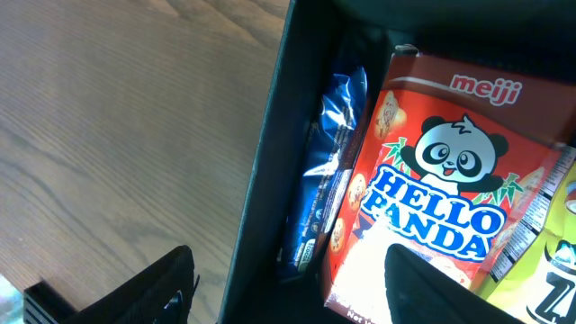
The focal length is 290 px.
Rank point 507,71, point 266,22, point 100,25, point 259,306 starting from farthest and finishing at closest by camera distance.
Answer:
point 100,25 → point 266,22 → point 259,306 → point 507,71

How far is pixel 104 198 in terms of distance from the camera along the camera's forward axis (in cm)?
30.6

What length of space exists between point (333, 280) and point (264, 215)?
2.13 inches

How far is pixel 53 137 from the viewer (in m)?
0.326

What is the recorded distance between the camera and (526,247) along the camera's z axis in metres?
0.123

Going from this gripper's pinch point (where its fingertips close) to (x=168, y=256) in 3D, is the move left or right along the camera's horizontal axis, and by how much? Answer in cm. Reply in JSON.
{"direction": "left", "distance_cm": 3.3}

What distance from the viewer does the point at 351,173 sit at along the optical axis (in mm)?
161

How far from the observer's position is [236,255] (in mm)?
136

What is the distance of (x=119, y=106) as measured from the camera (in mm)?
271

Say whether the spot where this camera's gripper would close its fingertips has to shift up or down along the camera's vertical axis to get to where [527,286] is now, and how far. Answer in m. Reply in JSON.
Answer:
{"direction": "down", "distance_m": 0.020}

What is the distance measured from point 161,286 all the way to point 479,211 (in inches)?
4.79

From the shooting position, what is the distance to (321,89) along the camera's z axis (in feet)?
0.529

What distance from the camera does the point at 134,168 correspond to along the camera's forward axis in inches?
10.92

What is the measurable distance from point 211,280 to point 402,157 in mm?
207

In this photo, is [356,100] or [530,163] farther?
[356,100]

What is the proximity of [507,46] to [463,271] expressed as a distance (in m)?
0.102

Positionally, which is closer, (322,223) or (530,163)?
(530,163)

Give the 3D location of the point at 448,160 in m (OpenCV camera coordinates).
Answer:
(0.069, 0.000, 0.123)

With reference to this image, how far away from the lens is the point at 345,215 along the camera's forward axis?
6.20 inches

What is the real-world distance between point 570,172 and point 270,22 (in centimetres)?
17.5

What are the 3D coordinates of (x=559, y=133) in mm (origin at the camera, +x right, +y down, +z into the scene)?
(102, -10, 107)

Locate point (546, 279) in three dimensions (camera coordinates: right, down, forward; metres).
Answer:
(0.111, 0.050, 0.123)

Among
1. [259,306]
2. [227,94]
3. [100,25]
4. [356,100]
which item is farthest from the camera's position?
[100,25]

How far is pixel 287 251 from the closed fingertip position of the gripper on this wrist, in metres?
0.089

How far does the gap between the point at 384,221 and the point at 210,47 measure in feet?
0.566

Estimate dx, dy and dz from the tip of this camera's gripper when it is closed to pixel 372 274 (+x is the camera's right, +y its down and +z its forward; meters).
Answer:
(0.044, 0.022, 0.052)

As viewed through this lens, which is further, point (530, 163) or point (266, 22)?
point (266, 22)
